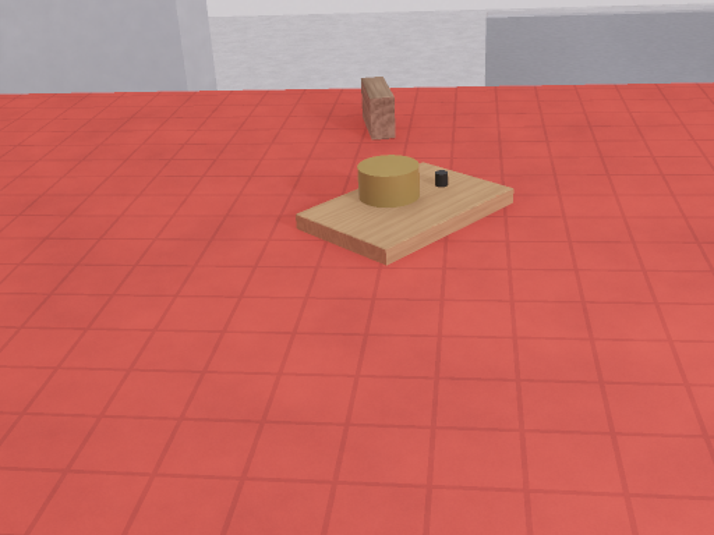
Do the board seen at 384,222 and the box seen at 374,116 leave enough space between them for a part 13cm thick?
No.
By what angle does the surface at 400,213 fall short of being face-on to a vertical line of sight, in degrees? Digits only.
1
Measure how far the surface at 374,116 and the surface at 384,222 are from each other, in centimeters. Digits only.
18
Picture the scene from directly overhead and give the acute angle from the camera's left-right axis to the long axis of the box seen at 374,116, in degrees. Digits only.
84
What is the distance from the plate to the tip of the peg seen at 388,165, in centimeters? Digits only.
2
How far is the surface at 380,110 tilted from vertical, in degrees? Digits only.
0
